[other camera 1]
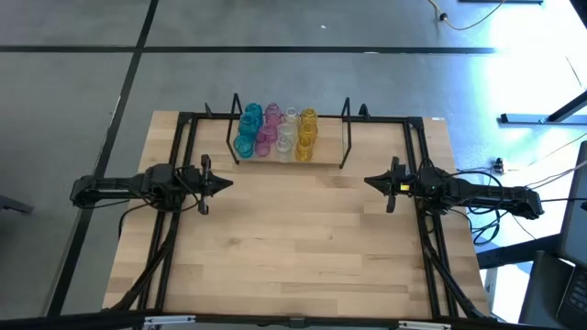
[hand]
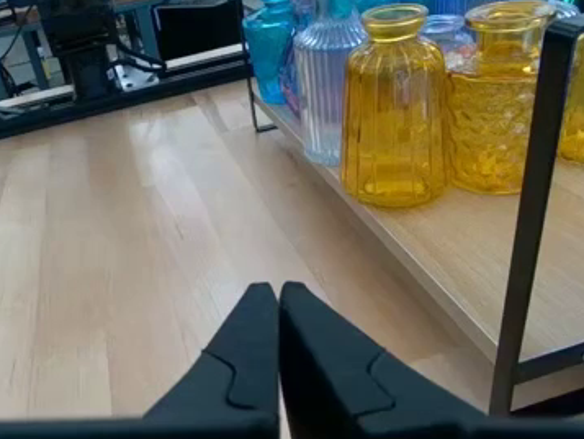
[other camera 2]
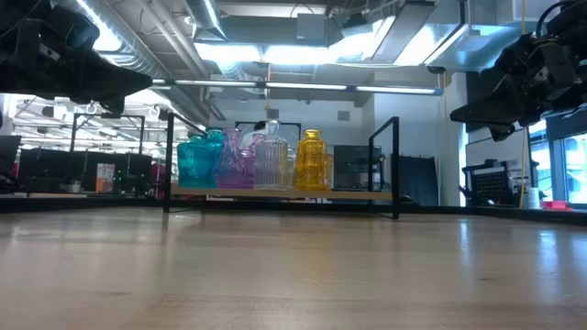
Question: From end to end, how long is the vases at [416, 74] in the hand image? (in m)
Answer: About 0.120 m

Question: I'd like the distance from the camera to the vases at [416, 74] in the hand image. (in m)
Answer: About 0.289 m

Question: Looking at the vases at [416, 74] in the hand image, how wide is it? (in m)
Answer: About 0.056 m

